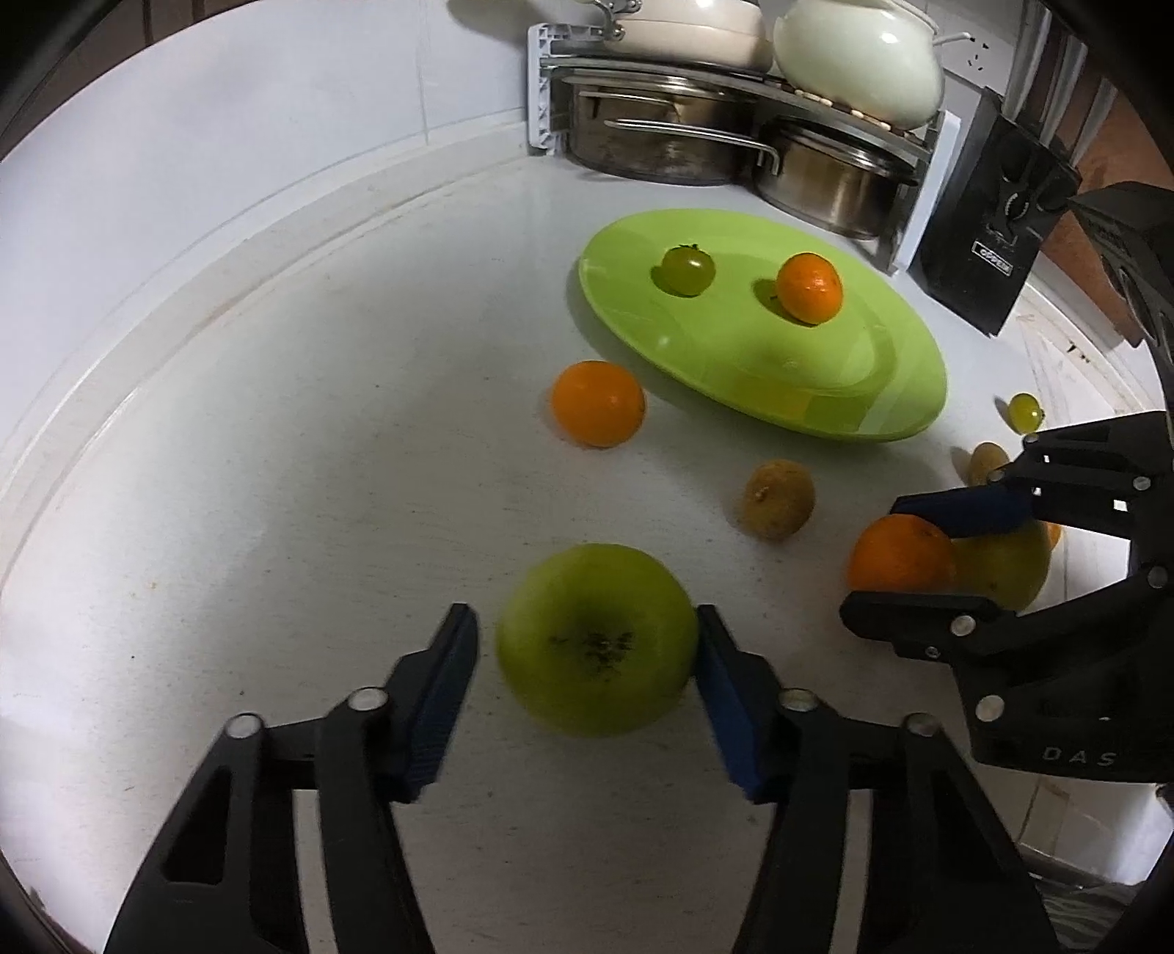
the orange fruit @ (596,398) width estimate (m): 0.035
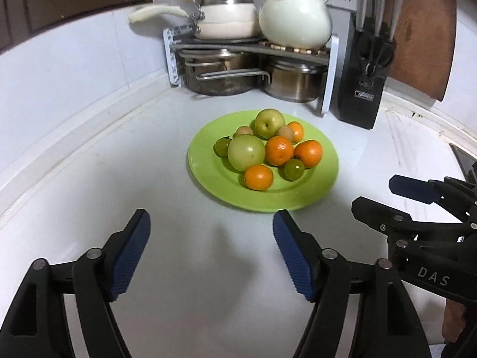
the large green apple @ (246,149) width estimate (m): 0.048
